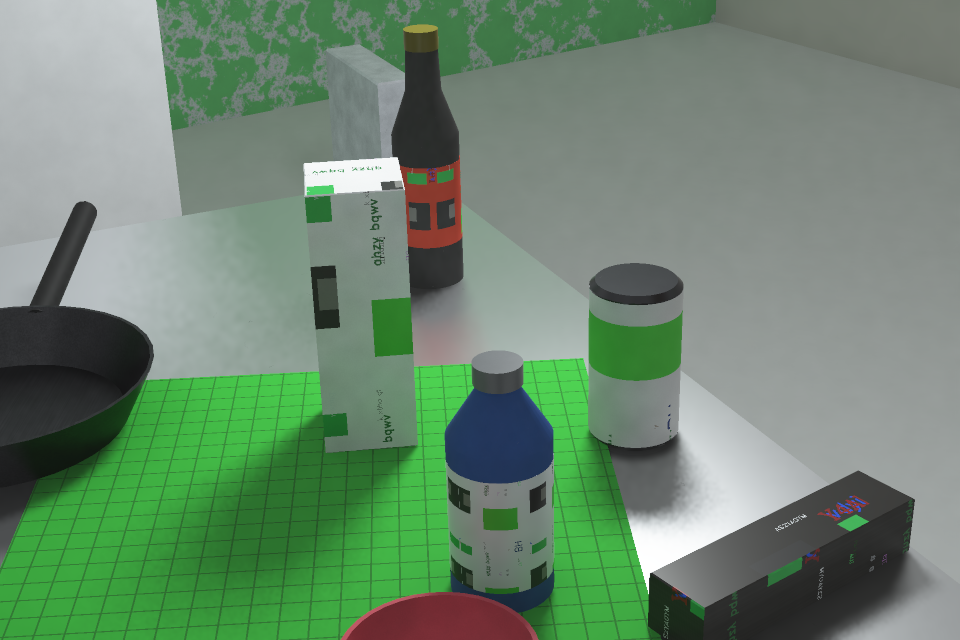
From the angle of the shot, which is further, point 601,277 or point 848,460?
point 848,460

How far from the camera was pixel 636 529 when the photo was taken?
0.943 metres

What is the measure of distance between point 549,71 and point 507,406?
3939 millimetres

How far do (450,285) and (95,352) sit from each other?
0.325 meters

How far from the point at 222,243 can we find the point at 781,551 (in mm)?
747

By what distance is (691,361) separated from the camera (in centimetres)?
276.1

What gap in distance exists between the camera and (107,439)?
3.463 ft

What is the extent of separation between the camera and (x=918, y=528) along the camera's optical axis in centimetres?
222.5

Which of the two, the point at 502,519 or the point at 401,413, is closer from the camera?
the point at 502,519

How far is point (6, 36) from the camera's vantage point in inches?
72.31

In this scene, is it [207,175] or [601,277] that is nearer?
[601,277]

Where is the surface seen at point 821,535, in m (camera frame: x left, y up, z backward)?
(-0.204, -0.129, -0.862)

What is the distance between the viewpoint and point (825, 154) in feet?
12.612

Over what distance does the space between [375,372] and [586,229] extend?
2.413 m

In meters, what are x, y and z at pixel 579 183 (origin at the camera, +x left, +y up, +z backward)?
(-0.255, 0.350, -3.688)

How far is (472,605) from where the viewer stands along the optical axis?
0.827 meters

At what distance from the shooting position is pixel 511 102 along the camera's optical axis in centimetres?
435.8
